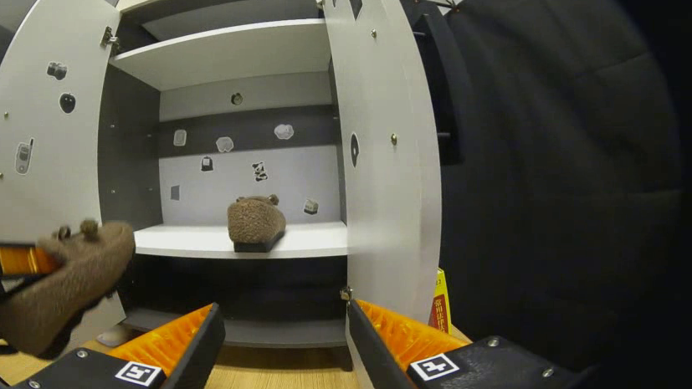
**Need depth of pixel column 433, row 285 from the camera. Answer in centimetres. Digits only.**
16.0

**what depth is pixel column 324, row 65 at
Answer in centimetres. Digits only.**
62.4

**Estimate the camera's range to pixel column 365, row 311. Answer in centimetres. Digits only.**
14.5

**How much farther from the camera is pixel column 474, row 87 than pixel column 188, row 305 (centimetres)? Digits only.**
39.0

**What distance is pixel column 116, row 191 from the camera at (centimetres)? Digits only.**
42.0

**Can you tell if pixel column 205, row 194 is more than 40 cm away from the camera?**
yes

